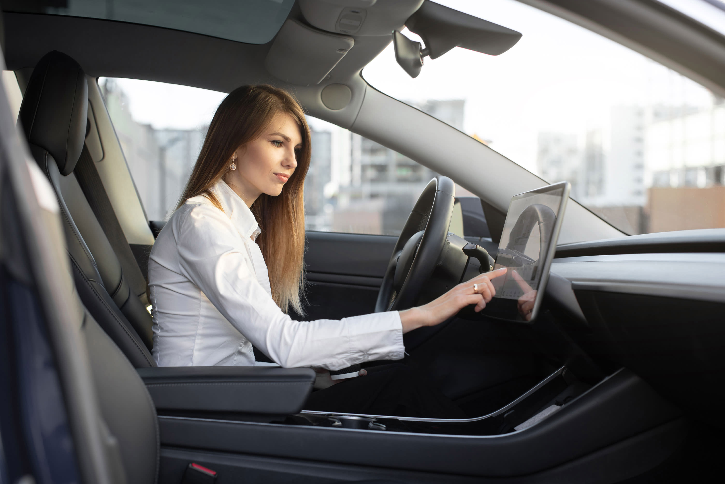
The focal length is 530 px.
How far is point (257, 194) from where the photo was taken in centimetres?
141

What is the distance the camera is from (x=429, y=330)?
4.00ft

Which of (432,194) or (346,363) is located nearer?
(346,363)

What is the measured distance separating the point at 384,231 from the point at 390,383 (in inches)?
43.3

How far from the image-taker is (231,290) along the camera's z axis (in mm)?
1010

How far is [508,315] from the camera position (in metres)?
1.05

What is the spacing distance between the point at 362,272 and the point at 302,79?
80cm

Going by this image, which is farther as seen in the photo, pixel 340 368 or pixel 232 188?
pixel 232 188

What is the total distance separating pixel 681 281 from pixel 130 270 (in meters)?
1.91

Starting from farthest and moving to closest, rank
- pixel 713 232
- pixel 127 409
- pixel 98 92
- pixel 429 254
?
pixel 98 92
pixel 429 254
pixel 713 232
pixel 127 409

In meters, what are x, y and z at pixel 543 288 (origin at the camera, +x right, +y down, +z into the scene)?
(0.32, 0.08, 0.93)

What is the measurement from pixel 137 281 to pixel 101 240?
61cm

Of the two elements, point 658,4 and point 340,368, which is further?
point 340,368

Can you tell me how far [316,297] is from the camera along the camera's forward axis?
7.14ft

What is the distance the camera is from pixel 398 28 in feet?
4.77

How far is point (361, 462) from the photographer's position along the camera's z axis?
103 cm

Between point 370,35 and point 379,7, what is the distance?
0.68 ft

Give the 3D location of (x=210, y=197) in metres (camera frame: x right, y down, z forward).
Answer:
(-0.35, -0.10, 1.24)

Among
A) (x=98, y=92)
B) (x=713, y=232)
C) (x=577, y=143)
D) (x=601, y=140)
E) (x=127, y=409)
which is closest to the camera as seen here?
(x=127, y=409)

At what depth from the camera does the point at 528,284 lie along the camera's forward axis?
0.97 m

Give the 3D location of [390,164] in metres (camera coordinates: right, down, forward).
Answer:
(0.12, -0.33, 2.31)

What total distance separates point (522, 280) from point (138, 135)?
2.18 m

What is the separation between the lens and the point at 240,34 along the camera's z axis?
1738mm
